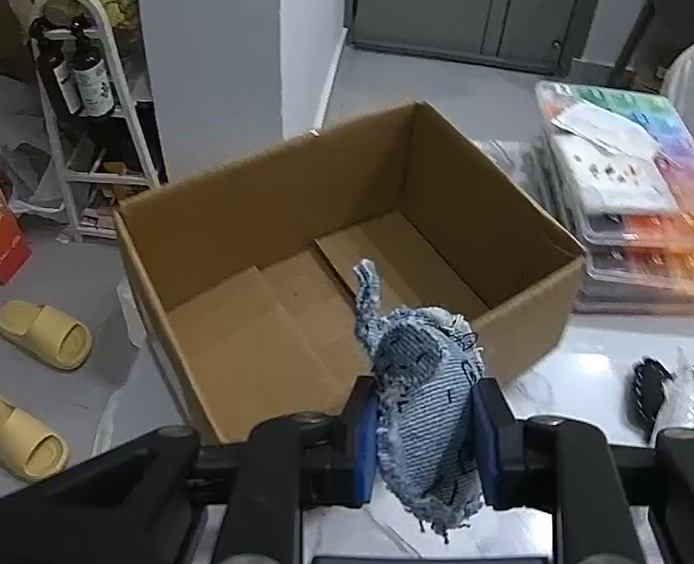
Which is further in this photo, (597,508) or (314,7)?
(314,7)

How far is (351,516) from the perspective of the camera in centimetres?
30.9

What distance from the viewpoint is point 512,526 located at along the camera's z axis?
30.5 centimetres

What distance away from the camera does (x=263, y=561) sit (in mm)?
65

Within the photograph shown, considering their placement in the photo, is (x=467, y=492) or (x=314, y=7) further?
(x=314, y=7)

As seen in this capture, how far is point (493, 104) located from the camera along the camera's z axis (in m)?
1.75

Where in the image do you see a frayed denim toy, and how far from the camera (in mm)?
(426, 411), 136 mm

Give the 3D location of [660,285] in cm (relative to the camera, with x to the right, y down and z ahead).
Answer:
(20.6, 0.4, 36.7)

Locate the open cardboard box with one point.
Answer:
[354, 265]

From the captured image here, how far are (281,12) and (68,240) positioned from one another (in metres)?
0.78

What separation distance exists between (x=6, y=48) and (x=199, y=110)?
682 millimetres

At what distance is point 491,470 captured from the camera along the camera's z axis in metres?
0.10

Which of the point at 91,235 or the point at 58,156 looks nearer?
the point at 58,156

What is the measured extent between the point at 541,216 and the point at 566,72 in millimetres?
1791

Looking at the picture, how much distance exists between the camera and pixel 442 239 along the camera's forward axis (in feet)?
1.34

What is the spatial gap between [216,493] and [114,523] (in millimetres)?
25

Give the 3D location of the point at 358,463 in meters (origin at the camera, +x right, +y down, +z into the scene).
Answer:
(0.001, 0.030, 0.100)

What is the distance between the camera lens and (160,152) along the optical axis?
118.1 centimetres

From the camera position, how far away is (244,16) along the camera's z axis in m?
0.91
